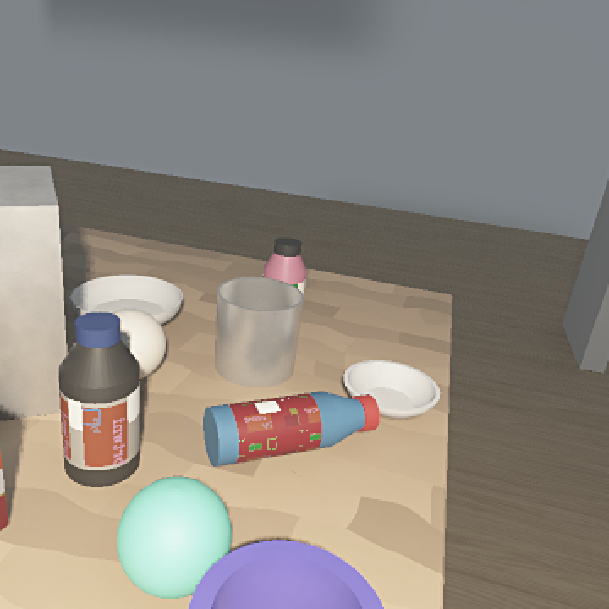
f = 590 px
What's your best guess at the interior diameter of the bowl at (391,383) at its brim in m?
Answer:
0.081 metres
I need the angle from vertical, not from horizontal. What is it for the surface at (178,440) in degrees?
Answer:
90°
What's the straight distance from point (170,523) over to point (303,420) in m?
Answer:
0.162 metres
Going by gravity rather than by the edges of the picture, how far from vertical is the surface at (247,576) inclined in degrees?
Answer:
0°
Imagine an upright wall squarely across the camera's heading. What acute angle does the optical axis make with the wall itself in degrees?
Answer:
67°
